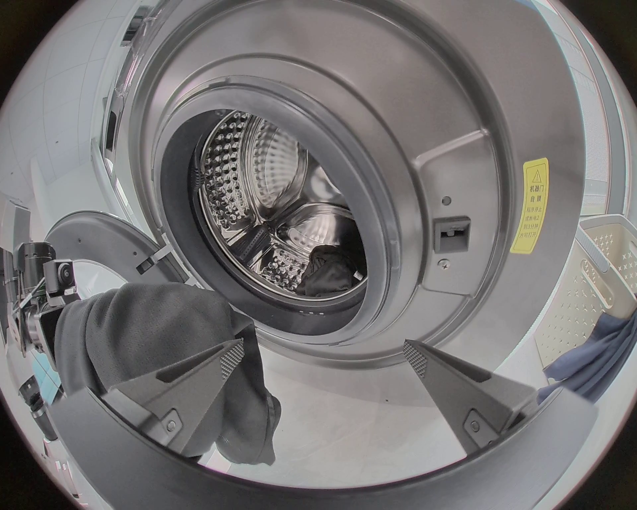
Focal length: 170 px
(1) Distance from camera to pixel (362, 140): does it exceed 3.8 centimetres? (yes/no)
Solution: yes
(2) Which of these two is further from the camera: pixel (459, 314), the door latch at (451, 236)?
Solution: pixel (459, 314)
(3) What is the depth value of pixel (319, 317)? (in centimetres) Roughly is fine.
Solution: 26 centimetres
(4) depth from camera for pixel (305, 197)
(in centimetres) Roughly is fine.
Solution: 42 centimetres
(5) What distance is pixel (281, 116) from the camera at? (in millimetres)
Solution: 78 millimetres
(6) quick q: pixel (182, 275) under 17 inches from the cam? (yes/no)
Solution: yes
